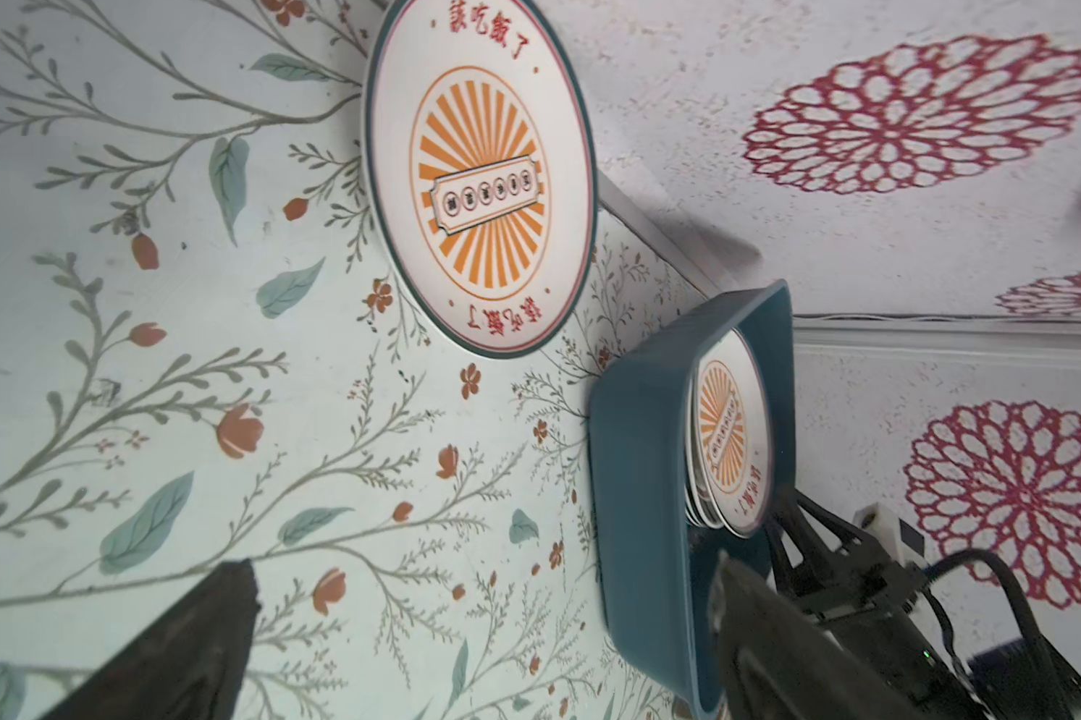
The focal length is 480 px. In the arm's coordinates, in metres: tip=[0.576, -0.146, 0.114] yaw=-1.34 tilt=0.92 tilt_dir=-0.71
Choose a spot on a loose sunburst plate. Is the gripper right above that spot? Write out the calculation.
Loose sunburst plate: pixel (477, 158)
Spot straight below the gripper: (239, 473)
Offset right in the image ≈ 0.113 m
Offset up in the image ≈ 0.128 m
Image right, in the arm's axes = (cos(yaw), sin(yaw)) = (cos(-1.34), sin(-1.34)) = (0.229, -0.973)
Image up, in the arm's axes = (-sin(yaw), cos(yaw)) = (0.973, 0.229)
Move = offset right × image right + offset up × image up = 0.113 × (0.229, -0.973) + 0.128 × (0.973, 0.229) = (0.150, -0.081) m
Goal = tip + move = (0.576, -0.146) + (0.150, -0.081) = (0.726, -0.227) m
Distance to move = √(0.150² + (-0.081)²) = 0.170 m
Lined up (within 0.02 m)? 0.170 ≥ 0.02, so no
